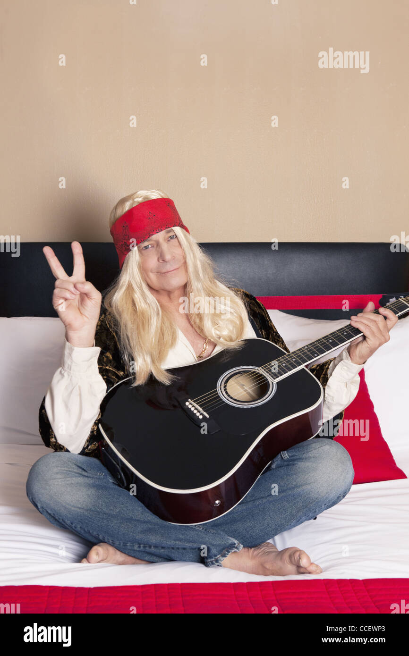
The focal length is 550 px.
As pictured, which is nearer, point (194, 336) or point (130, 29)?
point (194, 336)

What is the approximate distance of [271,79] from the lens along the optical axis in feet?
7.79

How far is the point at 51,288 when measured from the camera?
7.72 ft

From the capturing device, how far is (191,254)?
170 cm

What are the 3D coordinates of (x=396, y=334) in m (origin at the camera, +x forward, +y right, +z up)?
(1.95, 0.68, -0.02)

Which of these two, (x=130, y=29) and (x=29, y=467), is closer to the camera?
(x=29, y=467)

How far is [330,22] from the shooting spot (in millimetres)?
2363

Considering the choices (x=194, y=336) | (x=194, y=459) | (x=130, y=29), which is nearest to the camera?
(x=194, y=459)

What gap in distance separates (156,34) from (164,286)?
1292 millimetres

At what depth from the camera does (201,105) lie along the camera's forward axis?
2359mm

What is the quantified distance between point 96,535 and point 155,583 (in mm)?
235

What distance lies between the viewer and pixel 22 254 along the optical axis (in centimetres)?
233

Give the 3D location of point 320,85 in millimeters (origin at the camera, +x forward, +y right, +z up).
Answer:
(2395, 506, 1056)

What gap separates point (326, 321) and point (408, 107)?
107 cm

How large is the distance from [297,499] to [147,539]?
369 millimetres

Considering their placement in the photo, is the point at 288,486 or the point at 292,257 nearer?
the point at 288,486

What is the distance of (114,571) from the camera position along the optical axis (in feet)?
3.81

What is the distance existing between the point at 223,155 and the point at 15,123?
34.9 inches

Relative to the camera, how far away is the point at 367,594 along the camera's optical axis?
1046 millimetres

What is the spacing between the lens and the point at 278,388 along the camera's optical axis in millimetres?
1409

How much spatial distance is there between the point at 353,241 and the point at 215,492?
162cm

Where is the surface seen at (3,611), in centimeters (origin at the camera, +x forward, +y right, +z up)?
(97, -36, -50)

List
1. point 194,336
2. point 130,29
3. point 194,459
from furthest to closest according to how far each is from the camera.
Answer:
point 130,29
point 194,336
point 194,459
